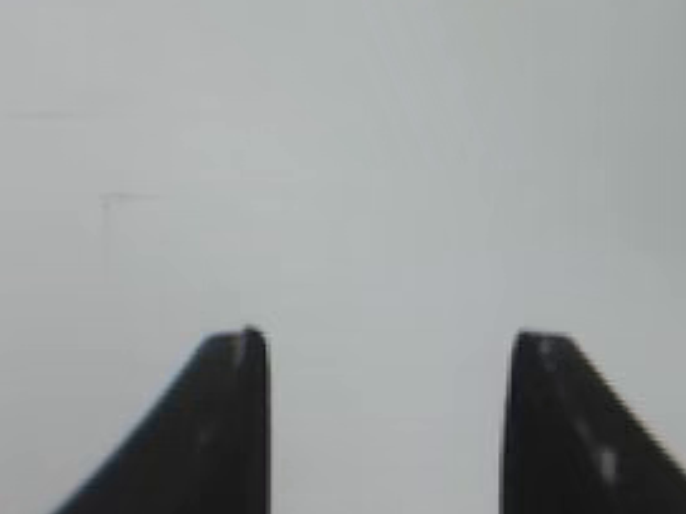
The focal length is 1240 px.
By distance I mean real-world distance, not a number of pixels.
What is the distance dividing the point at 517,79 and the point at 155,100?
0.14 metres

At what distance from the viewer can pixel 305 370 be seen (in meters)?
0.41

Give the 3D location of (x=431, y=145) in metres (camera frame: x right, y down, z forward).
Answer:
(0.033, -0.041, 0.463)

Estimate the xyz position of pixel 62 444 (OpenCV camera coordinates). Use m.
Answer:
(-0.086, 0.056, 0.394)

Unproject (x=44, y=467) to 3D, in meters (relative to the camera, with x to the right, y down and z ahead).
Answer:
(-0.090, 0.062, 0.391)

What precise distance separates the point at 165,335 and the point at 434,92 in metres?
0.14

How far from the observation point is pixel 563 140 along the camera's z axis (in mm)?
464

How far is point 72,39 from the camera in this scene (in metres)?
0.49

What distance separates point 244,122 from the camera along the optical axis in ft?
1.54

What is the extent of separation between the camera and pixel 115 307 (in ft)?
1.39

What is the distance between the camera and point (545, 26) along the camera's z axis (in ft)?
1.64

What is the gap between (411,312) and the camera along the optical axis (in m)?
0.42

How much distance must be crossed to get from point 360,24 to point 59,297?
167 millimetres

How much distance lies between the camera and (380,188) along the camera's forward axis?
0.45 meters

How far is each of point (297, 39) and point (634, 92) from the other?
0.443ft

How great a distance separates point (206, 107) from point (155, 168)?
3.5 centimetres

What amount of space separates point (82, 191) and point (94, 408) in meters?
0.09

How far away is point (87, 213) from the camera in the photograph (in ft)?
1.46
